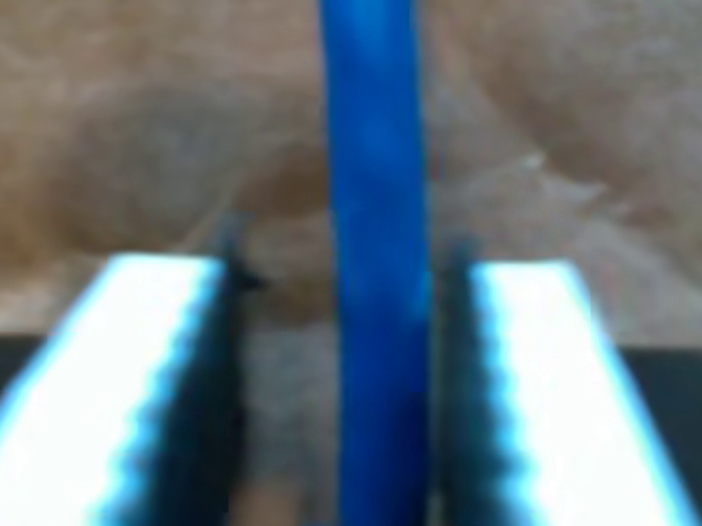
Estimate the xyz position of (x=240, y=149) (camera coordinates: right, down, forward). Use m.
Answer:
(-0.009, -0.009, 0.094)

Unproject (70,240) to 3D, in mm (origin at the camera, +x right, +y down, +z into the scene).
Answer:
(-23, -2, 97)

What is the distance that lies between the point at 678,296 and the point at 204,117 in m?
0.042

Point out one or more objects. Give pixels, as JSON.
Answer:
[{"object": "cable", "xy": [367, 191]}]

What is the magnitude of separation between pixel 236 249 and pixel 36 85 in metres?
0.021

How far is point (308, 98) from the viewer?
0.303 ft

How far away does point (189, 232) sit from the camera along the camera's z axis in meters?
0.095

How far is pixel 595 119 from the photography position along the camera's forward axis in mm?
94

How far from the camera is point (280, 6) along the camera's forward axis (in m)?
0.091

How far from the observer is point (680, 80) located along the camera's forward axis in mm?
93

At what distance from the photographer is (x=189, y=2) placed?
9.2cm

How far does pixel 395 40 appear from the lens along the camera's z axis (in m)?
0.078

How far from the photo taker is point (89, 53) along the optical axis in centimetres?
9.4

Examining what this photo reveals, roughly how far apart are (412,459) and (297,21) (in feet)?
0.116

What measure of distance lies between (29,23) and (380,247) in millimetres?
36
